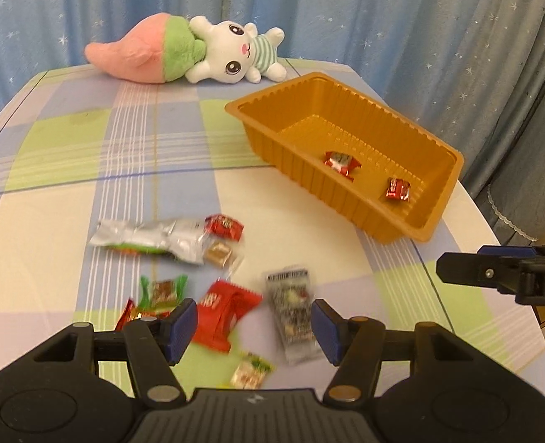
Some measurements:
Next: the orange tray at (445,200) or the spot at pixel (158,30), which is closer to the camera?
orange tray at (445,200)

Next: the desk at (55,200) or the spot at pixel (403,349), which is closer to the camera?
spot at pixel (403,349)

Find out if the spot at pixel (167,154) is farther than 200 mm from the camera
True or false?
True

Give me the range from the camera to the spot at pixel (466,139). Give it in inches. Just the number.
43.9

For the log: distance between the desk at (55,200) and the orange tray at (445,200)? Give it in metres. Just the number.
0.457

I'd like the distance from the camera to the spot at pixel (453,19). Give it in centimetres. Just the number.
64.0

